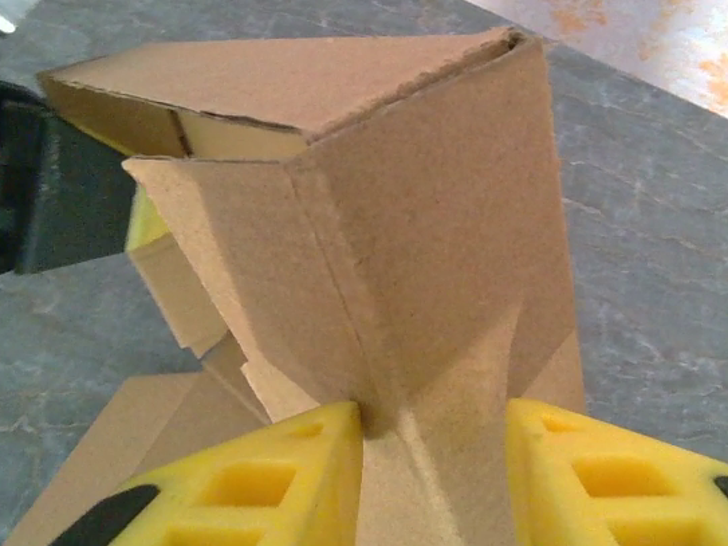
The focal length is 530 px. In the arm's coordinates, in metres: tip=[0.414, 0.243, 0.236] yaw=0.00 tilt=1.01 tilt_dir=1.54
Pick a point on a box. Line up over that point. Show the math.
Box: pixel (425, 204)
Where the gripper would land: (432, 423)
Error right in the picture ≈ -0.003 m
Error up in the picture ≈ 0.022 m
Picture right, in the arm's axes = (cos(yaw), sin(yaw)) = (cos(0.00), sin(0.00)) = (1.000, 0.000)
Picture up, in the arm's axes = (-sin(yaw), cos(yaw)) = (0.000, 1.000)
Move = error right × picture right + error up × picture up = -0.003 × (1.000, 0.000) + 0.022 × (0.000, 1.000) = (-0.003, 0.022) m
Target = tip + move = (0.414, 0.243) + (-0.003, 0.022) = (0.411, 0.265) m
Distance to move = √((-0.003)² + 0.022²) = 0.022 m
Lined up already (within 0.02 m)? 0.022 ≥ 0.02, so no
